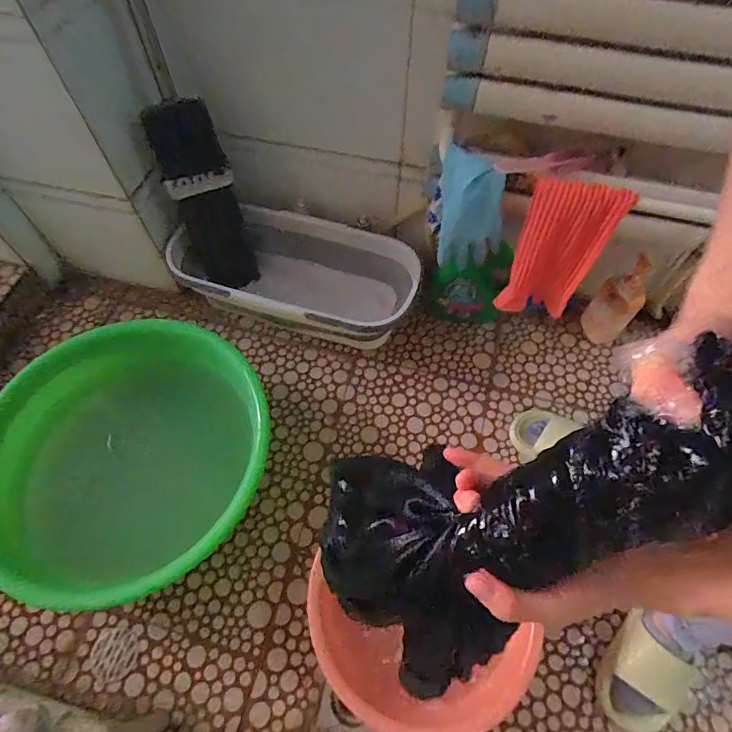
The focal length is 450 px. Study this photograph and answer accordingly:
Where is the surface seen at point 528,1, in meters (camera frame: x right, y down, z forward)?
(0.198, -0.442, 0.545)

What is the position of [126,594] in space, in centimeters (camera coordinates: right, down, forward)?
(-33.7, 32.2, 63.3)

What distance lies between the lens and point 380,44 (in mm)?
761

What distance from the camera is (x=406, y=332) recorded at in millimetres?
1066

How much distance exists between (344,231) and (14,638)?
981mm

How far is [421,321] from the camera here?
1.072 m

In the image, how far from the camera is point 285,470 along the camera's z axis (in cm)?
91.1

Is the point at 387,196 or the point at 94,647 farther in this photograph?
the point at 387,196

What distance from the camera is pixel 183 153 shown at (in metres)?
0.805

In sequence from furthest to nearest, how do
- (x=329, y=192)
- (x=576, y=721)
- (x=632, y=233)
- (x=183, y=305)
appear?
(x=183, y=305) → (x=329, y=192) → (x=632, y=233) → (x=576, y=721)

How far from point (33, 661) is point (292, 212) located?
38.02 inches

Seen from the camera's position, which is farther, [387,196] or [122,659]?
[387,196]

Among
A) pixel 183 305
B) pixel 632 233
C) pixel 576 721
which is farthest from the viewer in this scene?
pixel 183 305

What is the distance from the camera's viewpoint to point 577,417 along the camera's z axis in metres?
0.954

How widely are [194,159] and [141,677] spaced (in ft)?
2.955

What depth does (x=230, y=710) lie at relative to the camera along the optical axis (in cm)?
72.1

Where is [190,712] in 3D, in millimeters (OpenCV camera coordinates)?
(-279, 551, 715)

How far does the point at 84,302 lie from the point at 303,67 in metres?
0.744

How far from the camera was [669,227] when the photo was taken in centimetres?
79.9

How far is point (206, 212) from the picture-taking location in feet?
3.144

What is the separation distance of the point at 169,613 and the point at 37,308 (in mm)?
718

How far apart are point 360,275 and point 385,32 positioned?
18.96 inches

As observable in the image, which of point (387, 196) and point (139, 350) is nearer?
point (139, 350)
